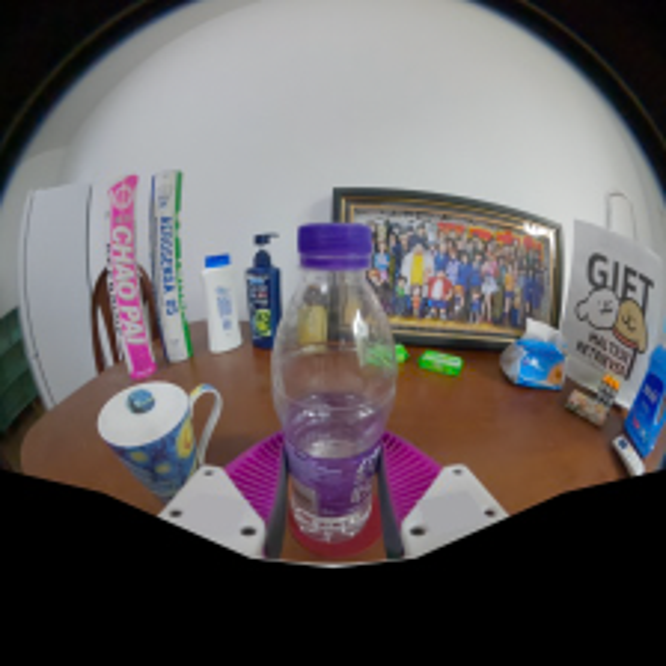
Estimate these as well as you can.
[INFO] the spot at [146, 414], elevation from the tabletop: 7.7 cm.
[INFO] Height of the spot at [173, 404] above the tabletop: 9.0 cm.
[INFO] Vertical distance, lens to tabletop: 23.0 cm.
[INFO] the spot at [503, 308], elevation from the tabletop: 10.6 cm.
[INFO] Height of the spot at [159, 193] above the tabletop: 34.2 cm.
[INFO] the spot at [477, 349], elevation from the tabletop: 0.0 cm.
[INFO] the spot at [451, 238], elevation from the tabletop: 25.0 cm.
